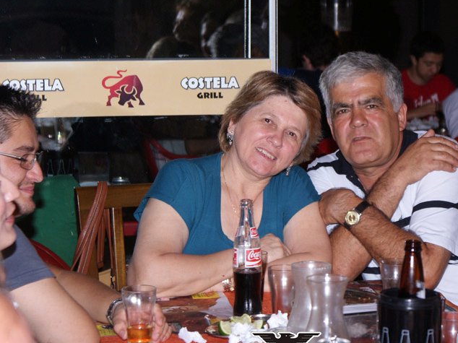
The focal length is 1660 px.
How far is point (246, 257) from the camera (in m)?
3.401
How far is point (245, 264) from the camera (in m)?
3.401
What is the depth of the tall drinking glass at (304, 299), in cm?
334.1
